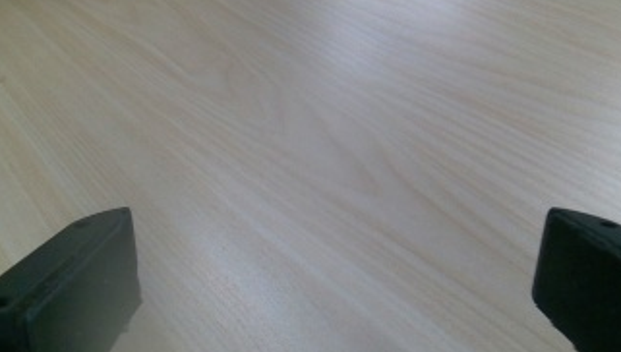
estimated 3D distance, point x=351, y=146 to point x=167, y=244 (inches) ... 3.8
point x=571, y=215 depth (from camera) (inches) ... 3.4
camera range to point x=207, y=339 (inches) ... 5.7
point x=167, y=339 depth (inches) ... 5.7
depth at point x=523, y=68 (inches) ... 9.7
proximity winner point x=167, y=244 vs point x=285, y=84 ... point x=167, y=244
point x=351, y=146 depth (inches) ... 8.1
